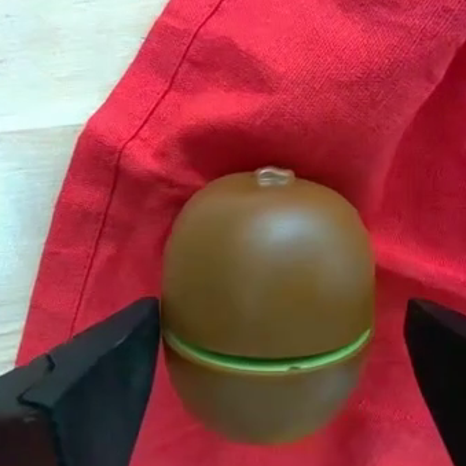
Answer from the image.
need width of the brown egg-shaped toy fruit
[cm]

4.8

Please tell me the depth of the brown egg-shaped toy fruit as seen from the camera. [cm]

8.9

